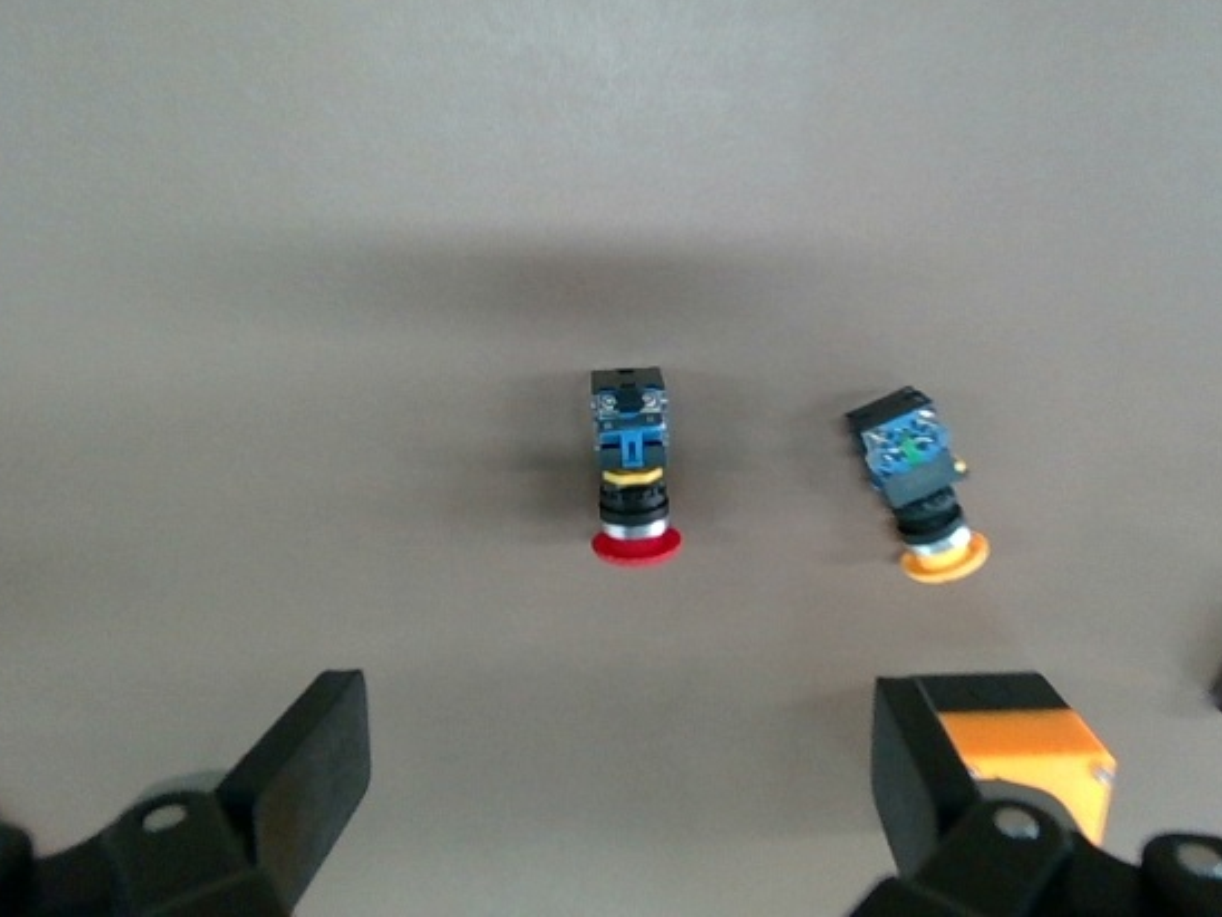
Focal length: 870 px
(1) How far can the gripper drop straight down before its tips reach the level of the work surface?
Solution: 8.5 in
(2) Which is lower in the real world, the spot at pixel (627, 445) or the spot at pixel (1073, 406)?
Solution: The spot at pixel (1073, 406)
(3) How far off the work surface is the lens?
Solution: 14.1 in
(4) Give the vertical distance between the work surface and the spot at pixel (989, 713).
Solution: 1.1 in
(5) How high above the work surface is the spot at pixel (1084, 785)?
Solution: 2.5 in
